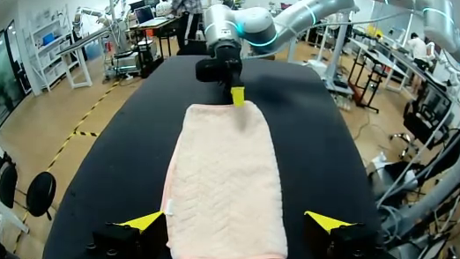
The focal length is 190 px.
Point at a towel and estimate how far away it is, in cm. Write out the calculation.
Pixel: (226, 182)
Opposite edges: (163, 191), (280, 178)
Size in the image = √((280 − 163)² + (191 − 178)²) = 118 px
True size ≈ 20.4 cm
Distance = focal length × true size ÷ size in the image = 190 × 20.4 ÷ 118 = 32.8 cm
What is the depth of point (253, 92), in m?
0.554
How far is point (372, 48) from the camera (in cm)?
149.5
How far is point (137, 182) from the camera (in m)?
0.321
